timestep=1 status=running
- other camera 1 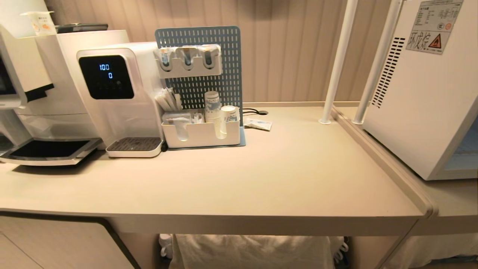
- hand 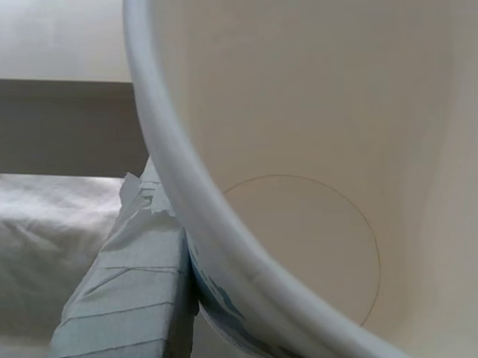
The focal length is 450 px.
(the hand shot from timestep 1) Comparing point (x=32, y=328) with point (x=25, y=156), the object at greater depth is point (x=32, y=328).
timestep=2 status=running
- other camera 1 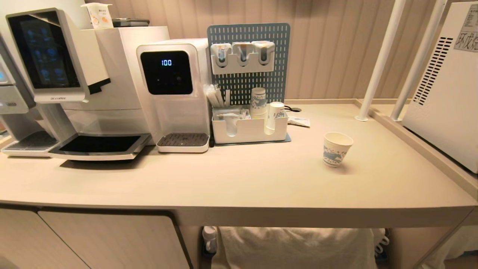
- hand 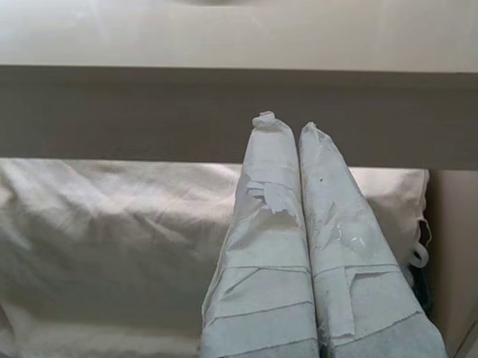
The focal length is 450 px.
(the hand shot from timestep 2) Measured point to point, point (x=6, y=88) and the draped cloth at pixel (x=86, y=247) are 0.366 metres apart.
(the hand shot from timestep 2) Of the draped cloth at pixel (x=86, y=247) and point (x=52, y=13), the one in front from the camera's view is point (x=52, y=13).
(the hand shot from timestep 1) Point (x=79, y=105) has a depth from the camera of 0.345 metres.
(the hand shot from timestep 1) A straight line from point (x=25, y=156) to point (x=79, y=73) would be 0.103 metres long.
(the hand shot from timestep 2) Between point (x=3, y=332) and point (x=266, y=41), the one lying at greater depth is point (x=3, y=332).
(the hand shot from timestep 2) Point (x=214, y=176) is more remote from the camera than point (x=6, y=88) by 0.314 metres.
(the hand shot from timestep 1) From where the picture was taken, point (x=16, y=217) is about 0.666 metres away.
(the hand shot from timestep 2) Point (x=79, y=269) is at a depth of 0.711 metres.
